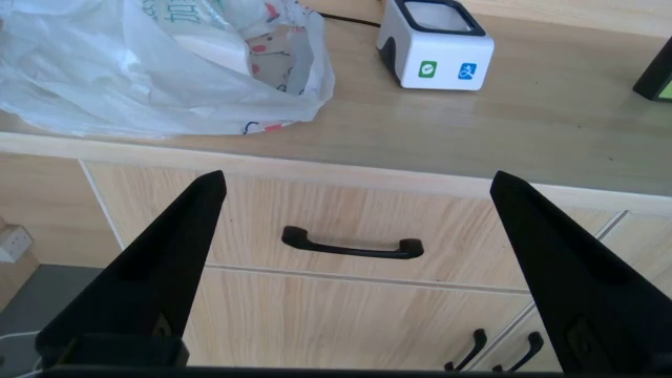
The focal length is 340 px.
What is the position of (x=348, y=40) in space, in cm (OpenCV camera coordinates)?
(1.8, -20.1, 43.7)

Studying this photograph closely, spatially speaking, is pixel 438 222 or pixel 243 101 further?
pixel 438 222

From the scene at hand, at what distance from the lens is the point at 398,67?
0.35 meters

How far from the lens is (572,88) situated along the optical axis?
1.346 feet

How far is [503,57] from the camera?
46.2 cm

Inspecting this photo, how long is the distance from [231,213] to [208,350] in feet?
0.95

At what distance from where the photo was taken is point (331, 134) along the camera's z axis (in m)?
0.28

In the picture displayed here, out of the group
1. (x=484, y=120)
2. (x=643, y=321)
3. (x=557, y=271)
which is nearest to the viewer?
(x=643, y=321)

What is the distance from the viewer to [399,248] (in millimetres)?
303

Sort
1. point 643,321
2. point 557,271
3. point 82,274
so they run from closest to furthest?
point 643,321 < point 557,271 < point 82,274

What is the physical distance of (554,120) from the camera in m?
0.34

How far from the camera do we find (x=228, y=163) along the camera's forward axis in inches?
9.61

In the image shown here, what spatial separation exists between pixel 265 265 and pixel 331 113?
15.3 centimetres

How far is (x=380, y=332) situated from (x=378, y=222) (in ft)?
0.65

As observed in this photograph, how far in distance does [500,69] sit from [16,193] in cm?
121.3

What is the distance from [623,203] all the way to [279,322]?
355 mm

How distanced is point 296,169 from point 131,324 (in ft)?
0.60

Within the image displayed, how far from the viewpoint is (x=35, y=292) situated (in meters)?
1.10

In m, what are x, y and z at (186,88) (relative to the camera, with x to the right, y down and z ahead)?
(-0.093, -0.068, 0.214)

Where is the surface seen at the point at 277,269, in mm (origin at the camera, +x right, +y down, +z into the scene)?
(-54, 69, 330)

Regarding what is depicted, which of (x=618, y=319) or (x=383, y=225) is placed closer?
(x=618, y=319)

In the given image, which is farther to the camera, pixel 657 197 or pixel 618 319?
pixel 657 197

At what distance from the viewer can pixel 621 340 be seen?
2.73 inches
